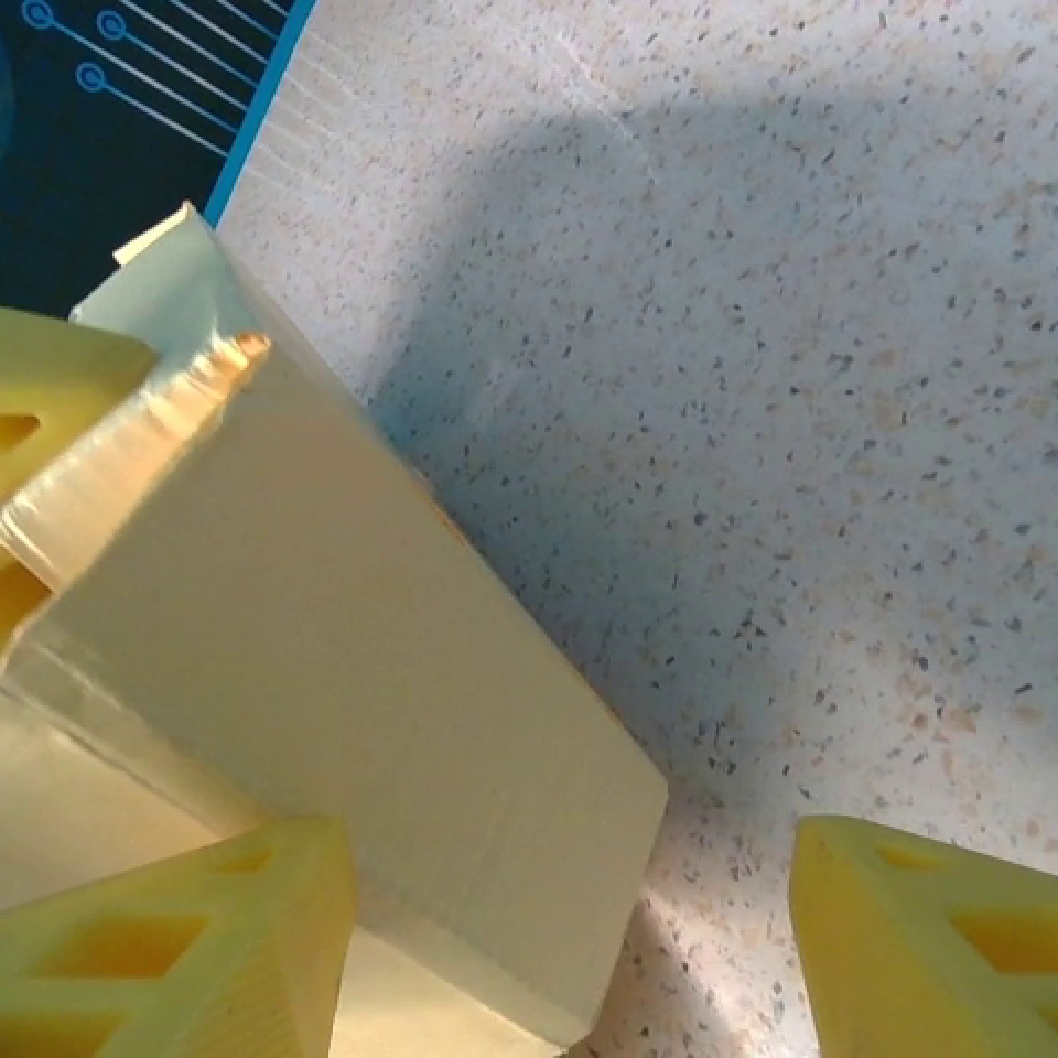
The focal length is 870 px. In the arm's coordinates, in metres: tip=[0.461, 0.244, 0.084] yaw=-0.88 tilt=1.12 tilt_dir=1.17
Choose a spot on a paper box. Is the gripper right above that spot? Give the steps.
Paper box: pixel (272, 638)
Going straight down, the gripper lands at: (880, 891)
Offset right in the image: about -0.016 m
Offset up in the image: about 0.022 m
Image right, in the arm's axes = (cos(yaw), sin(yaw)) = (cos(-0.88), sin(-0.88)) = (0.637, -0.771)
Image up, in the arm's axes = (-sin(yaw), cos(yaw)) = (0.771, 0.637)
Move = offset right * image right + offset up * image up = -0.016 * (0.637, -0.771) + 0.022 * (0.771, 0.637) = (0.007, 0.026) m
Goal = tip + move = (0.461, 0.244) + (0.007, 0.026) = (0.468, 0.270) m
Distance to move = sqrt(0.007^2 + 0.026^2) = 0.027 m
Lined up (within 0.02 m)? 0.027 >= 0.02, so no
